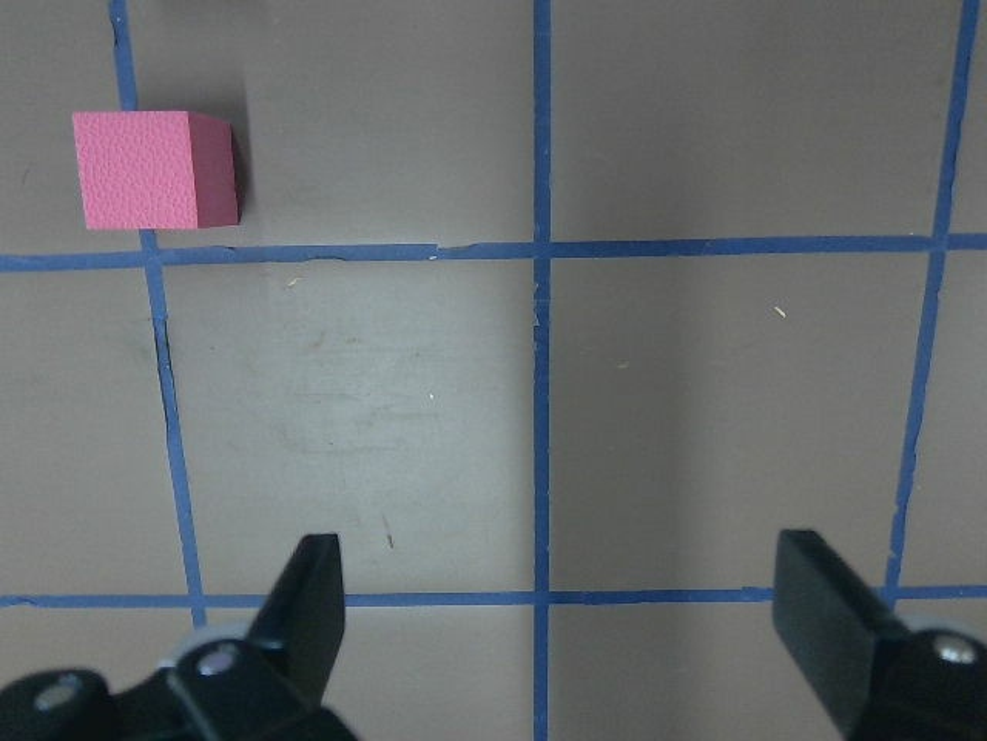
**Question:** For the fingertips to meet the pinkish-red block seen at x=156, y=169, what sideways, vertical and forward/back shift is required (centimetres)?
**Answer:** left: 19.6 cm / up: 9.5 cm / forward: 23.1 cm

